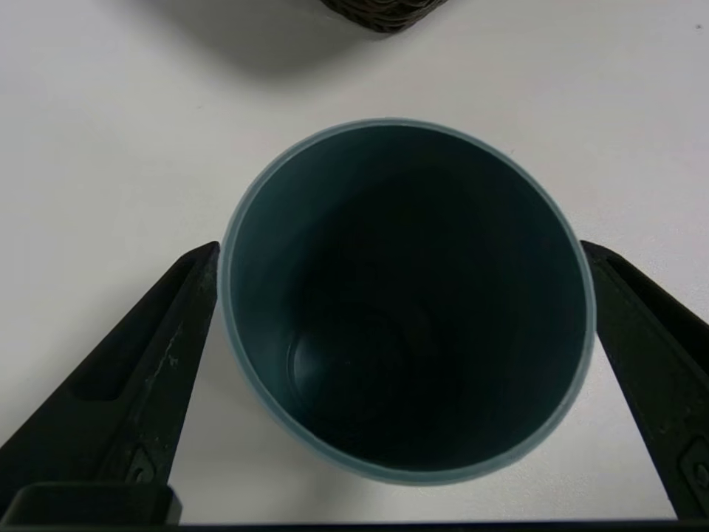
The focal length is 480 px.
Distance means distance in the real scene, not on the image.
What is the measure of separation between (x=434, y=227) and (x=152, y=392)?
81 millimetres

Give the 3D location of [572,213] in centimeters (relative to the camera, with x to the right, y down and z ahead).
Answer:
(10.6, -2.6, 23.0)

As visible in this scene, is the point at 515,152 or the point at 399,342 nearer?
the point at 399,342

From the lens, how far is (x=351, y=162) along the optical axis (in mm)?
110

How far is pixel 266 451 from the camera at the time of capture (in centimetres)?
17.6

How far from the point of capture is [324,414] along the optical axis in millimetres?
166

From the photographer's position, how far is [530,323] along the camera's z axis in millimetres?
108

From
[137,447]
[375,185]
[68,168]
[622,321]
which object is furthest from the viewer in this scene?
[68,168]

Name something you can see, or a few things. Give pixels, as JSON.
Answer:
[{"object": "cup", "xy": [400, 247]}]

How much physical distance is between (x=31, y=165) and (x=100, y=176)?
0.096ft

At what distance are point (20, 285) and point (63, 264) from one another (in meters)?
0.02

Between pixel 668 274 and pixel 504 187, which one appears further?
pixel 668 274

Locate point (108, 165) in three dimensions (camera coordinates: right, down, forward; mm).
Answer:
(-108, -44, 208)

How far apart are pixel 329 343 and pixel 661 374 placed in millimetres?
108

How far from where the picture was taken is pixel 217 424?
177mm

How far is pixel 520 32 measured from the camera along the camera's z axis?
0.27 meters

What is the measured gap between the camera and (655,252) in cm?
23.0

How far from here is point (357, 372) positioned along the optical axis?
6.70 inches
